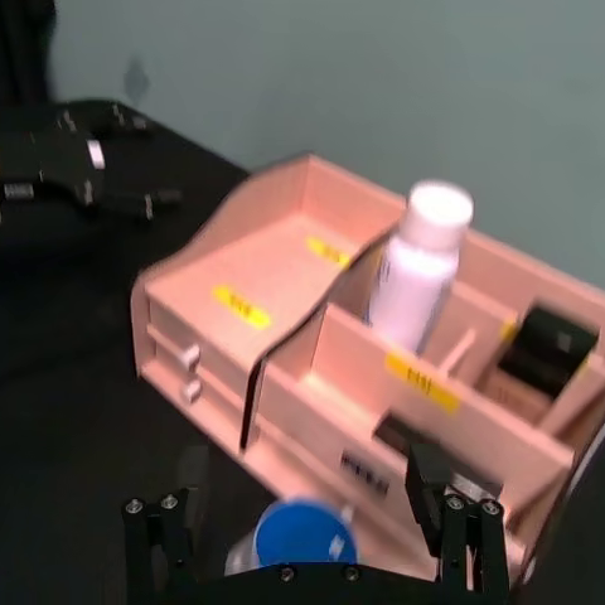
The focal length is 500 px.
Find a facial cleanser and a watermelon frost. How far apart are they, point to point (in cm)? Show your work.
Facial cleanser: at (421, 265), depth ≈ 26.9 cm
Watermelon frost: at (291, 538), depth ≈ 24.9 cm
Offset in the image plane ≈ 15.6 cm
Depth offset = 26.9 - 24.9 = 2.0 cm
Total distance = √(offset in the image plane² + depth offset²) = √(15.6² + 2.0²) = 15.7 cm
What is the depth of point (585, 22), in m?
0.39
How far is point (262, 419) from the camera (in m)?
0.31
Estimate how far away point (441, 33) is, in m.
0.46
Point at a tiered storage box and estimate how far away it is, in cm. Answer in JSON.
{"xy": [265, 284], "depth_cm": 36.1}
